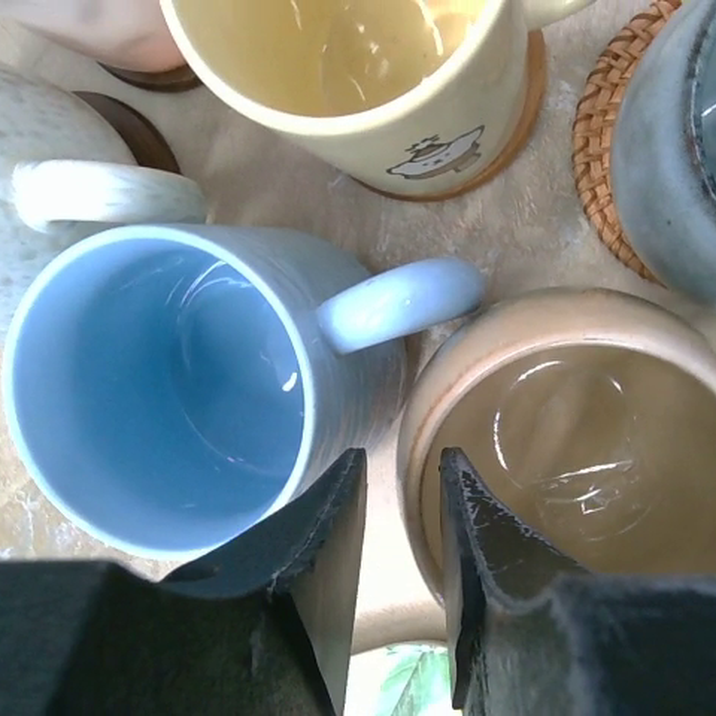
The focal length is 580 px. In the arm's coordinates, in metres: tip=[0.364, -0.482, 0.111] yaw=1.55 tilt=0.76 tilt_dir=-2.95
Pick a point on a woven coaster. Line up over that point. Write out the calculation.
Woven coaster: at (598, 108)
Going straight down, the gripper lands at: (403, 460)
Gap right in the picture ≈ 0.053 m
Gap up in the picture ≈ 0.110 m
Picture right, in the arm's axes = (cos(yaw), sin(yaw)) = (cos(1.55), sin(1.55)) = (0.021, 1.000)
Picture up, in the arm's axes = (-sin(yaw), cos(yaw)) = (-1.000, 0.021)
Move = gap right × picture right + gap up × picture up = 0.053 × (0.021, 1.000) + 0.110 × (-1.000, 0.021) = (-0.109, 0.055) m
Goal = tip + move = (0.364, -0.482) + (-0.109, 0.055) = (0.255, -0.427) m
Distance to move = √((-0.109)² + 0.055²) = 0.122 m
Lined up before the move (within 0.02 m)? 0.122 ≥ 0.02, so no
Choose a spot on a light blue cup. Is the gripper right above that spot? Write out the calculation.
Light blue cup: at (194, 369)
Going straight down, the gripper lands at: (403, 460)
Gap right in the picture ≈ -0.102 m
Gap up in the picture ≈ 0.015 m
Picture right, in the arm's axes = (cos(yaw), sin(yaw)) = (cos(1.55), sin(1.55)) = (0.021, 1.000)
Picture up, in the arm's axes = (-sin(yaw), cos(yaw)) = (-1.000, 0.021)
Move = gap right × picture right + gap up × picture up = -0.102 × (0.021, 1.000) + 0.015 × (-1.000, 0.021) = (-0.017, -0.102) m
Goal = tip + move = (0.364, -0.482) + (-0.017, -0.102) = (0.347, -0.584) m
Distance to move = √((-0.017)² + (-0.102)²) = 0.103 m
Lined up (within 0.02 m)? 0.103 ≥ 0.02, so no
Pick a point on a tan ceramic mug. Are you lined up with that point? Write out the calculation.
Tan ceramic mug: at (595, 410)
Going straight down, the gripper lands at: (403, 460)
Gap right in the picture ≈ 0.054 m
Gap up in the picture ≈ 0.003 m
Picture right, in the arm's axes = (cos(yaw), sin(yaw)) = (cos(1.55), sin(1.55)) = (0.021, 1.000)
Picture up, in the arm's axes = (-sin(yaw), cos(yaw)) = (-1.000, 0.021)
Move = gap right × picture right + gap up × picture up = 0.054 × (0.021, 1.000) + 0.003 × (-1.000, 0.021) = (-0.002, 0.054) m
Goal = tip + move = (0.364, -0.482) + (-0.002, 0.054) = (0.362, -0.428) m
Distance to move = √((-0.002)² + 0.054²) = 0.054 m
Lined up (within 0.02 m)? 0.054 ≥ 0.02, so no
